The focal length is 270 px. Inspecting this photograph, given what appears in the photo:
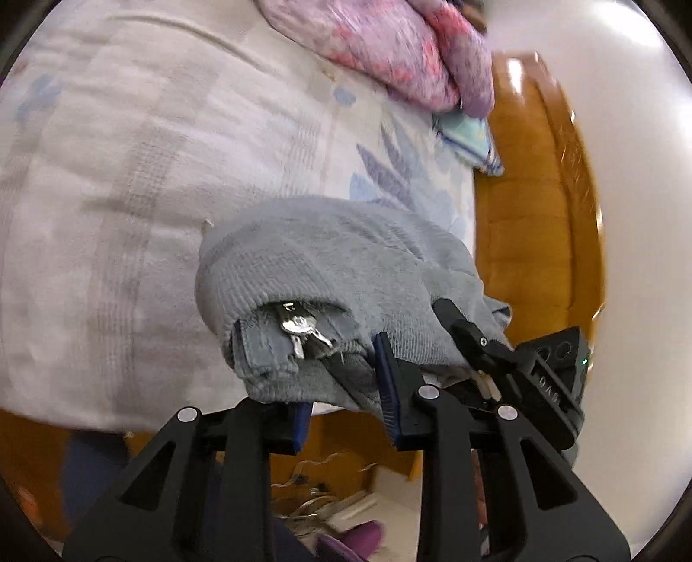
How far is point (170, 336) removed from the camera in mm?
271

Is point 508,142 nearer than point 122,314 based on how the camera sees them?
No

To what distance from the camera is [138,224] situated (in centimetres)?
24.0

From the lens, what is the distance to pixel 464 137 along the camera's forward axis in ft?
2.788

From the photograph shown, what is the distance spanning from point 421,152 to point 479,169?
491 mm

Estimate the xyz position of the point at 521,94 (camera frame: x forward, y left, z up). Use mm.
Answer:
(897, -924, 972)

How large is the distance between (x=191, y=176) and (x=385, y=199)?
1.368ft

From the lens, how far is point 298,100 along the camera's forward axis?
1.314 feet

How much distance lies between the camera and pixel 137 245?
0.792 feet

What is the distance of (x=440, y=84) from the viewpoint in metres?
0.565

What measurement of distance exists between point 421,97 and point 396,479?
176.1 centimetres

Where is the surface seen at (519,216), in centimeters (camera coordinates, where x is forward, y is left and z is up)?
(90.5, -72.0, 25.9)

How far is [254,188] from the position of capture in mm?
351

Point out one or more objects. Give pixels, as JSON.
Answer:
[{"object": "pink-purple quilt", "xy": [389, 48]}, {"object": "zipper", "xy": [299, 331]}, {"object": "garment", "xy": [329, 268]}]

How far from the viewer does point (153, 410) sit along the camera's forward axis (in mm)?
248

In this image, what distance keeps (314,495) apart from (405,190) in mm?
1480

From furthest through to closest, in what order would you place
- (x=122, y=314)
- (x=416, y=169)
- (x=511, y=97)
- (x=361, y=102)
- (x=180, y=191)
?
(x=511, y=97) > (x=416, y=169) > (x=361, y=102) > (x=180, y=191) > (x=122, y=314)

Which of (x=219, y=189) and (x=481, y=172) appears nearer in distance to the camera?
(x=219, y=189)
